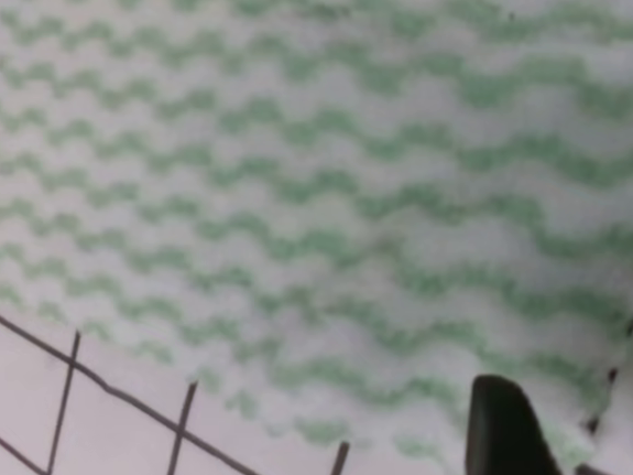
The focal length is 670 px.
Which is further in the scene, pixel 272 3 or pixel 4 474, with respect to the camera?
pixel 4 474

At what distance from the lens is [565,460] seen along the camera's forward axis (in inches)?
5.38

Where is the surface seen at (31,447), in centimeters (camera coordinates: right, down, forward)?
(-9.2, 6.8, 21.6)

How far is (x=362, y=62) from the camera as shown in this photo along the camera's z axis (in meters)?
0.156

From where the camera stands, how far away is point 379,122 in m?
0.154

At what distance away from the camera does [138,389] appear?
193 millimetres

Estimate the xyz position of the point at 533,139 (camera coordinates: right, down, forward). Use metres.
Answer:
(0.044, -0.020, 0.138)

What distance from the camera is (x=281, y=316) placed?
6.58 inches

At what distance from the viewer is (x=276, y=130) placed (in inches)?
6.57

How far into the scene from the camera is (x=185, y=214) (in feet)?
0.595

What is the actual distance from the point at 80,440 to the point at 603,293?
6.13 inches

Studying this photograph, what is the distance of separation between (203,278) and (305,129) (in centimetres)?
4.9

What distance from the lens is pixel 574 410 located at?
135mm

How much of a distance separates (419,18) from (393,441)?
0.312 feet

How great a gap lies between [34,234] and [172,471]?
3.41 inches

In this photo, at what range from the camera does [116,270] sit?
0.195 m

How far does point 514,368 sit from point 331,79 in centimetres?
7.7

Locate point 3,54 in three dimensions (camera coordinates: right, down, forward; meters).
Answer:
(-0.101, -0.059, 0.220)

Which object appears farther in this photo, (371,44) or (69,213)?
(69,213)

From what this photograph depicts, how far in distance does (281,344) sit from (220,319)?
0.020 meters

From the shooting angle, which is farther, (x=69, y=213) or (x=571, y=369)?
(x=69, y=213)
